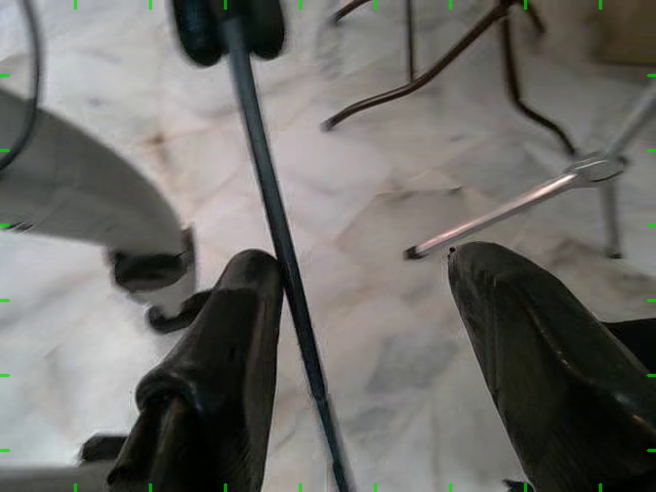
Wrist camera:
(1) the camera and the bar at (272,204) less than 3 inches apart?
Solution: No.
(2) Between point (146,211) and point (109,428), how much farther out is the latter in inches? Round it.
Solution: 13 inches.
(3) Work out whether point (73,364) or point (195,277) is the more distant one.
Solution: Point (73,364).
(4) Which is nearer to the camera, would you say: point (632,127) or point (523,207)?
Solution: Point (632,127).
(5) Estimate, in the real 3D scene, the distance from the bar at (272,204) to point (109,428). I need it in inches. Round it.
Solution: 31 inches.
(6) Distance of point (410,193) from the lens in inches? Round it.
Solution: 37 inches.
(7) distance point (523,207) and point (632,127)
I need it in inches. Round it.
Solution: 8 inches.
